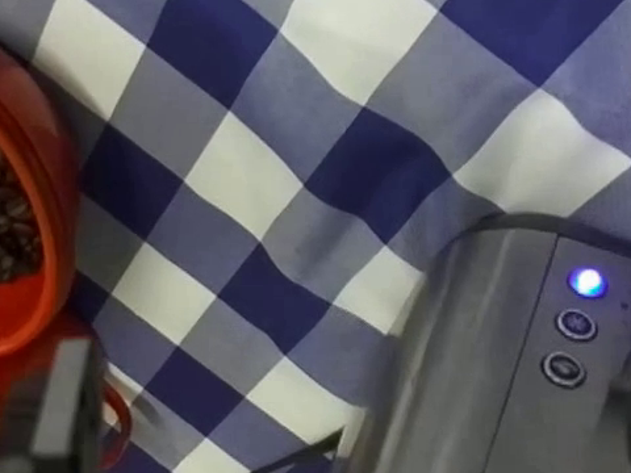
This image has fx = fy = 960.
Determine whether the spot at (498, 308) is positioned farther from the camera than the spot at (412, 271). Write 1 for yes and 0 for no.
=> 0
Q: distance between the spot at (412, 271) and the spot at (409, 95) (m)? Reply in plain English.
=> Around 0.075 m, point to point.
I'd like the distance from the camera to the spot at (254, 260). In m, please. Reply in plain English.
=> Roughly 0.412 m.
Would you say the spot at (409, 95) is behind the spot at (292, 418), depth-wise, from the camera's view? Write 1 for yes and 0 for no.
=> 0
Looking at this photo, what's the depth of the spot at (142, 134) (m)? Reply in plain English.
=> The camera is 0.397 m from the spot at (142, 134).
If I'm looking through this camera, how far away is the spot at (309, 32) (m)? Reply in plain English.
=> The depth is 0.344 m.
